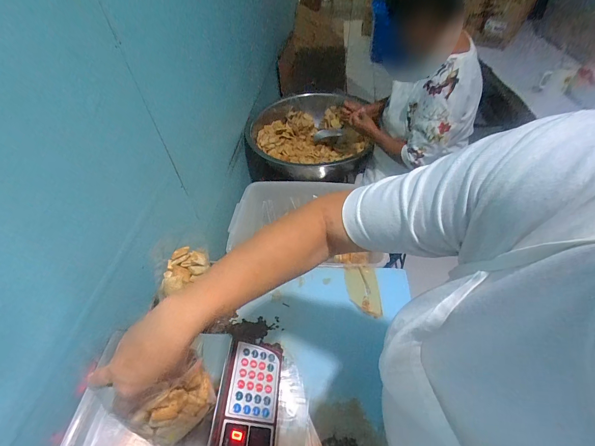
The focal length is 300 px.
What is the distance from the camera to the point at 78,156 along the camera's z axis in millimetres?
741

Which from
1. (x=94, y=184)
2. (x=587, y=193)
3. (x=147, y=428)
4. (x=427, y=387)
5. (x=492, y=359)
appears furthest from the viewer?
(x=94, y=184)

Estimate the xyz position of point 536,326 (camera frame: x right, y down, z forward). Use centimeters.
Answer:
(15.4, 6.7, 19.1)

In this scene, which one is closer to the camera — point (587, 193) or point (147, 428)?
point (587, 193)

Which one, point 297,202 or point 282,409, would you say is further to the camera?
point 297,202

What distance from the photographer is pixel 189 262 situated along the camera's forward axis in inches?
23.53

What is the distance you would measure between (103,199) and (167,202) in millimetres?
158

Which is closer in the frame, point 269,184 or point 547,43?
point 269,184

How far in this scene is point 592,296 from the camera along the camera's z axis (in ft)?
0.550

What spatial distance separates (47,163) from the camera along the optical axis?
2.316ft

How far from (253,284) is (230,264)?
0.034 meters

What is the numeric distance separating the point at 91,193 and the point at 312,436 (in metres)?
0.775

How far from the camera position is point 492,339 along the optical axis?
0.714 feet

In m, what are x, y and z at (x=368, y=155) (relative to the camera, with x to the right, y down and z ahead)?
(0.281, -0.269, 1.173)

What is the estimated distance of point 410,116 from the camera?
944 millimetres

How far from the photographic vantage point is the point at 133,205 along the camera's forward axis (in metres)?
0.829

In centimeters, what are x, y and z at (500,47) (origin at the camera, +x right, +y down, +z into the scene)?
(98.1, -85.1, 143.3)

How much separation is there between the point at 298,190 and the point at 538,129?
2.598 feet

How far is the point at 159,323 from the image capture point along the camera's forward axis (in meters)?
0.298

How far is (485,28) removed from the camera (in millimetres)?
1274

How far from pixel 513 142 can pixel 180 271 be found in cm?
56.3

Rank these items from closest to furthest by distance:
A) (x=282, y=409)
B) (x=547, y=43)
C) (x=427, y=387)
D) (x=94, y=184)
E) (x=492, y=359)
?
(x=492, y=359)
(x=427, y=387)
(x=282, y=409)
(x=94, y=184)
(x=547, y=43)

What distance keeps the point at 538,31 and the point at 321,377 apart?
157.2 cm
